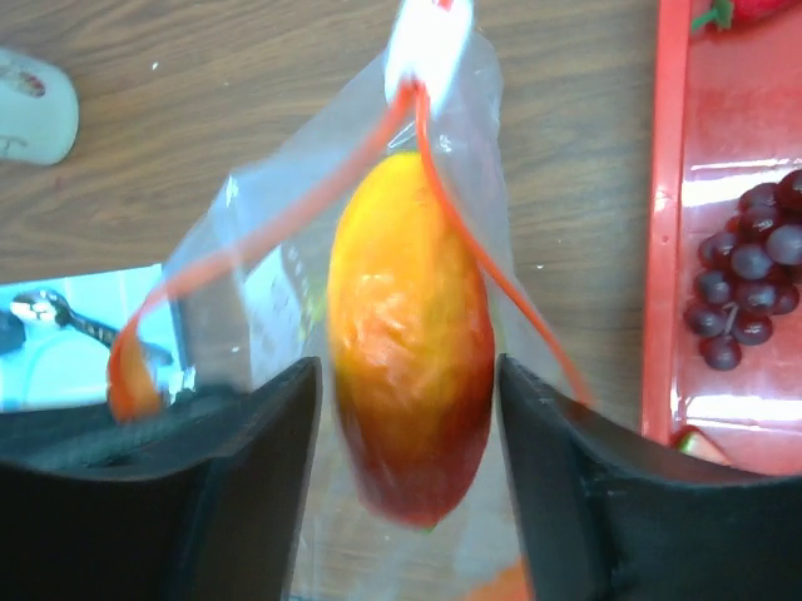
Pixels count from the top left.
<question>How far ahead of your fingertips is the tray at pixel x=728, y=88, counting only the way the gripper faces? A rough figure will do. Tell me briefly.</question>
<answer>Close to 196mm.</answer>
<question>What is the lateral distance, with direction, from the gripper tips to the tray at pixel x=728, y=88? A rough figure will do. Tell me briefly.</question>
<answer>Best guess: 185mm right.</answer>
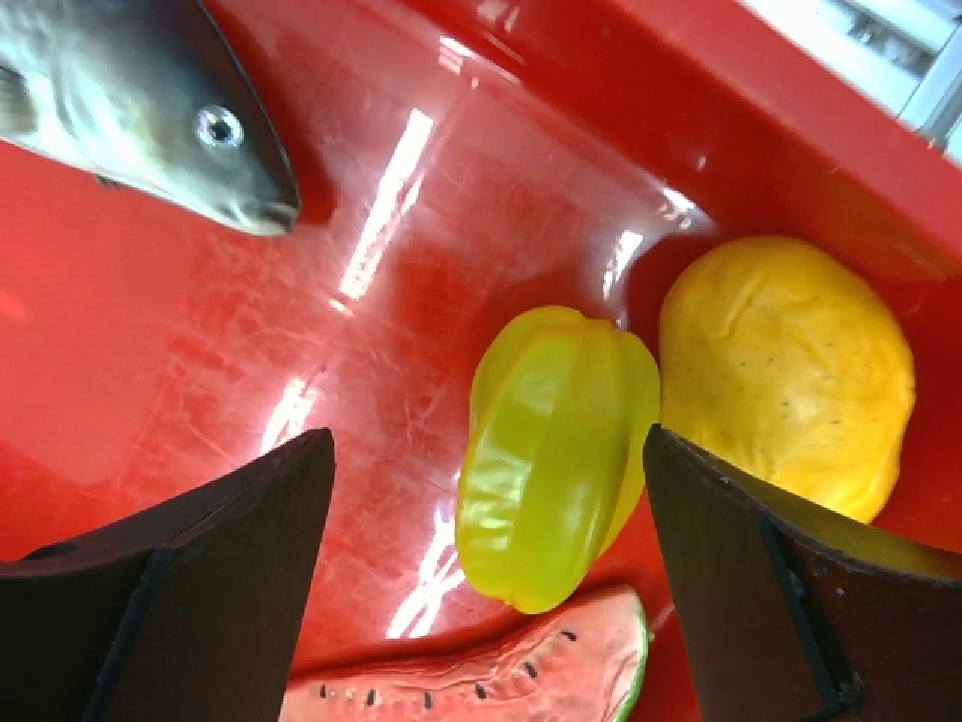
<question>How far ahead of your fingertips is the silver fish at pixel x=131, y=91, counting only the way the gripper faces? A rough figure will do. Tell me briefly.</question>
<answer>Close to 57mm.</answer>
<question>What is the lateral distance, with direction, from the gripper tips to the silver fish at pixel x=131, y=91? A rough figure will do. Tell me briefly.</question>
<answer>Best guess: 84mm left.</answer>
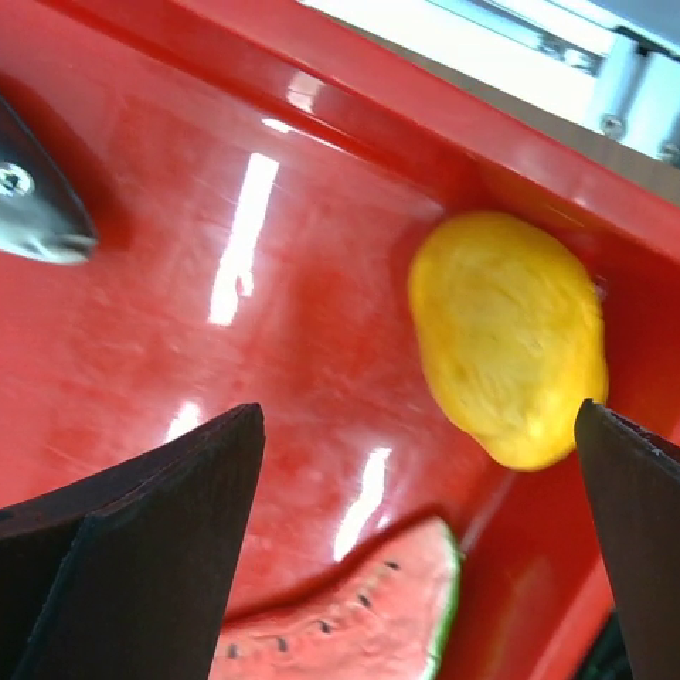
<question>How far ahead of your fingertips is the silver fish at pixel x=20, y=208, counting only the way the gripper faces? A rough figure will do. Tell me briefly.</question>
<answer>Close to 59mm.</answer>
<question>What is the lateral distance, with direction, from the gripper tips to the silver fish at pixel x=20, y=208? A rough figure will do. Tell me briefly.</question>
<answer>Best guess: 122mm left.</answer>
